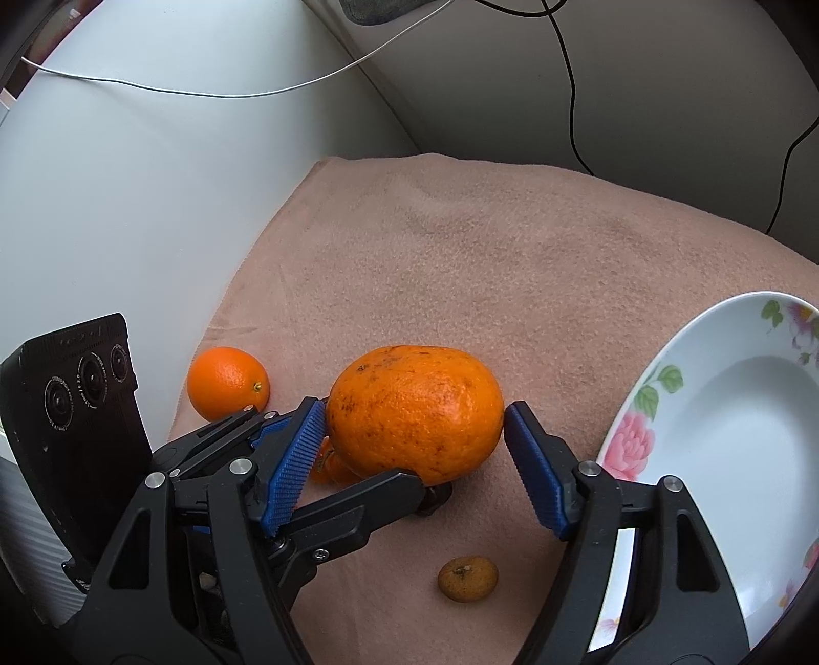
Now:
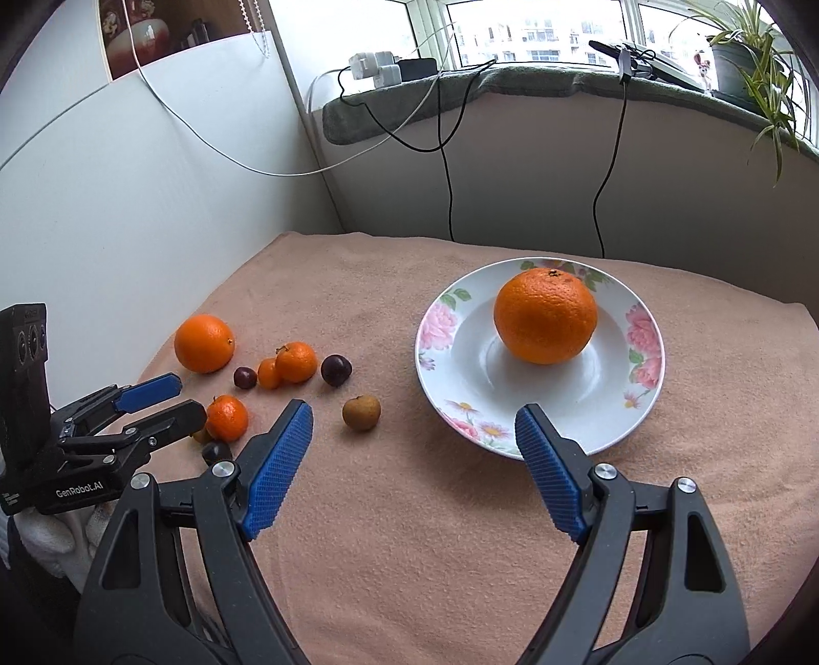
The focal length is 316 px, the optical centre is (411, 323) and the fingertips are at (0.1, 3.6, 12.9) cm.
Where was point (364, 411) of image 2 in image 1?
[474, 589]
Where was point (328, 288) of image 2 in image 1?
[396, 277]
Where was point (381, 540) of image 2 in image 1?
out of view
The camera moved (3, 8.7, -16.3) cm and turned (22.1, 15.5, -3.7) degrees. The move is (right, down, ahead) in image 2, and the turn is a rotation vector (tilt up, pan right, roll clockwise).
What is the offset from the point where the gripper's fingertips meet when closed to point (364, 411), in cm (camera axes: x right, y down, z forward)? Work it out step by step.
Match in image 1: (474, 589)
Lens distortion: too large to triangulate
Depth ~ 20.9 cm
Right of the camera ~ -3.2 cm
Down from the camera ~ 6.1 cm
From the fingertips = (right, down, depth) - fingertips = (-3.2, 6.1, 20.9) - (0.1, 3.6, 12.9) = (-3.3, 2.5, 8.0) cm
Would closing now pinch that exact spot? no
